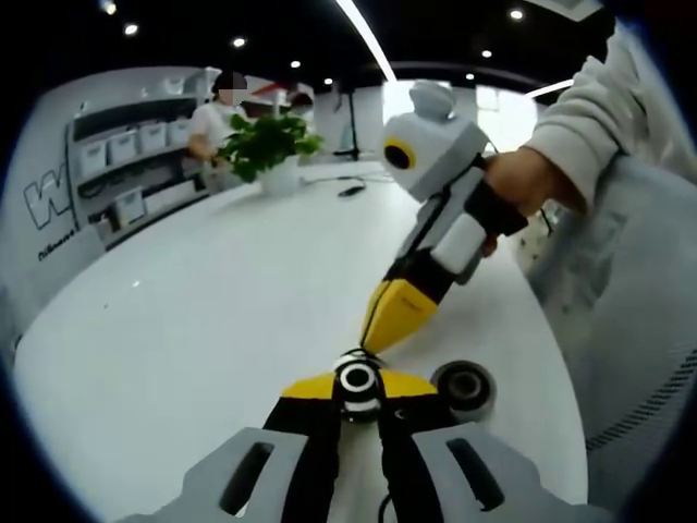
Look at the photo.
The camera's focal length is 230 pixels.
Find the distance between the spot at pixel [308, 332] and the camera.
18.1 cm
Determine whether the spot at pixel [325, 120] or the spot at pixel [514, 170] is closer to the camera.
The spot at pixel [514, 170]
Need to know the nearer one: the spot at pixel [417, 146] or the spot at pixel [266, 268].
The spot at pixel [417, 146]
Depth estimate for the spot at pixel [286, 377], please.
14.3 cm
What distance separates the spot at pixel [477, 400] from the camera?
9.7 cm
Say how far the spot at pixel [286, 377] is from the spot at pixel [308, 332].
4.6 cm
